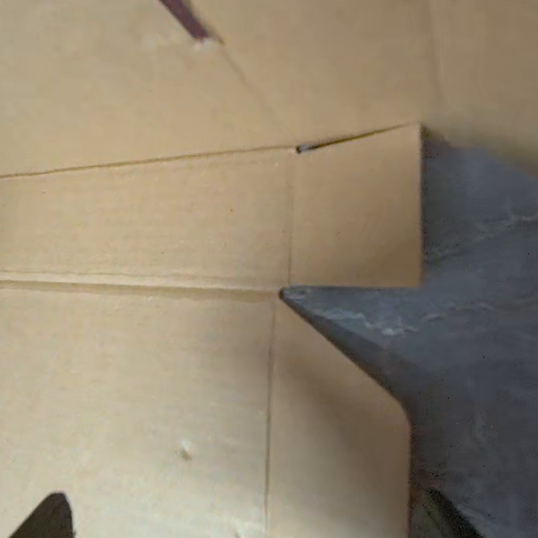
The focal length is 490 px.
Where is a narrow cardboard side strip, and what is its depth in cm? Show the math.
Location: (338, 424)
Edge pixels: (267, 495), (408, 498)
Size in pixels = √((408 - 267)² + (498 - 495)²) = 141 px
Actual size ≈ 3.6 cm
Distance = focal length × actual size / size in pixels = 490 × 3.6 / 141 = 12.5 cm
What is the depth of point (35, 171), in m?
0.18
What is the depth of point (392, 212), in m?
0.12
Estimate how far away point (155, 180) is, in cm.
15.9
